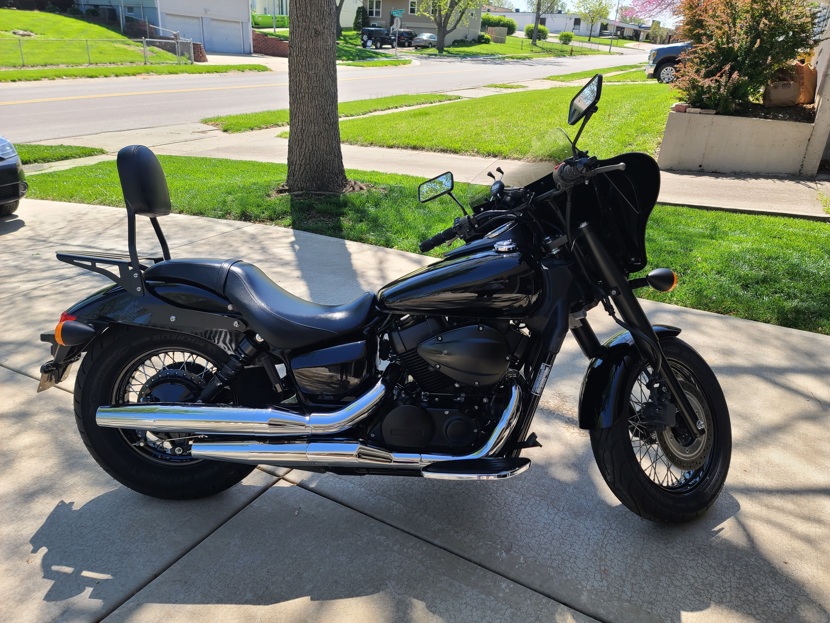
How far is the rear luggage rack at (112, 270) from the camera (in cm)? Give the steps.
Endpoints: (56, 252), (163, 260)
Real span ≈ 33.9 cm
Span in the image = √((163 - 56)² + (260 - 252)²) = 107 px
Focal length ≈ 600 px
Depth = focal length × real span / span in the image = 600 × 33.9 / 107 = 190.1 cm
